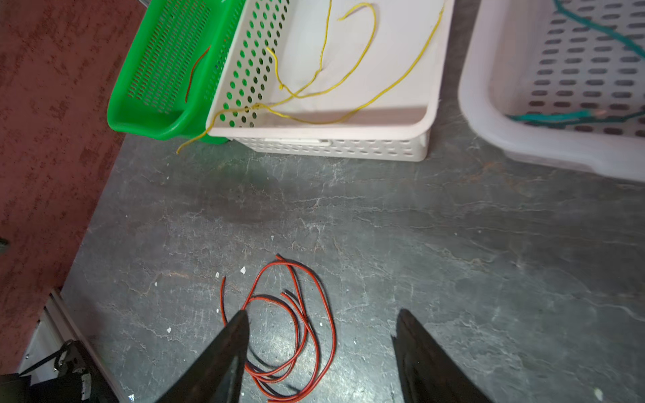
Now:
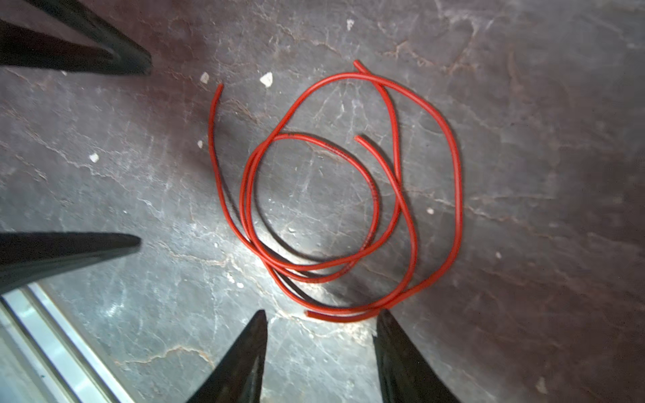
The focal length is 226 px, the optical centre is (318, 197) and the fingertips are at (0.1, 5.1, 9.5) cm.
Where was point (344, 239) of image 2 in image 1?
[286, 351]
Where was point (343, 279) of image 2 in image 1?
[290, 376]
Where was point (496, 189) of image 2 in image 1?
[345, 306]
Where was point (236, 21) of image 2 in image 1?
[228, 244]
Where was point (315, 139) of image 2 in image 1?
[266, 297]
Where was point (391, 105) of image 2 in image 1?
[294, 273]
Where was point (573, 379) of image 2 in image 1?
out of view
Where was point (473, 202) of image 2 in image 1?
[337, 315]
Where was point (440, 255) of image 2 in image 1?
[330, 349]
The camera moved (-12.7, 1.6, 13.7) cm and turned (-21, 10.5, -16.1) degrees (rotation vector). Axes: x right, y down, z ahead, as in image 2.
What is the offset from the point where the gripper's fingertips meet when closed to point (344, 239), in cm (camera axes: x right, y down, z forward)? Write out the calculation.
In image 1: (286, 351)
Lens distortion: small
With the camera's turn undone = (286, 351) rotated by (21, -10.5, 16.1) degrees = (223, 238)
Parallax in x = 223 - 344 = -121 px
Pixels from centre = 223 - 318 = -95 px
Depth = (focal length · move right - pixels from centre · move ahead) / parallax = (226 · (-12.7) - (-95) · 13.7) / (-121) = (-2870.2 - (-1301.5)) / (-121) = -1568.7 / (-121) = 13.0 cm
Right of the camera = (x - centre x) · depth / focal length = (344 - 318) · 13.0 / 226 = 1.5 cm
Down from the camera = (y - centre y) · depth / focal length = (239 - 197) · 13.0 / 226 = 2.4 cm
From the fingertips = (right, down, depth) - fingertips = (1.5, 2.4, 13.0) - (0.1, 5.1, 9.5) = (1.4, -2.7, 3.5) cm
Between the fingers? no
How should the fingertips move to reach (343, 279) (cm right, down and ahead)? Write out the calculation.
In image 1: (290, 376)
Lens distortion: small
With the camera's turn undone = (290, 376) rotated by (21, -10.5, 16.1) degrees = (223, 257)
Parallax in x = 223 - 343 = -120 px
Pixels from centre = 223 - 318 = -95 px
Depth = (focal length · move right - pixels from centre · move ahead) / parallax = (226 · (-12.7) - (-95) · 13.7) / (-120) = (-2870.2 - (-1301.5)) / (-120) = -1568.7 / (-120) = 13.1 cm
Right of the camera ≈ 1.4 cm
Down from the camera ≈ 4.5 cm
From the fingertips = (right, down, depth) - fingertips = (1.4, 4.5, 13.1) - (0.1, 5.1, 9.5) = (1.3, -0.6, 3.6) cm
Between the fingers? no
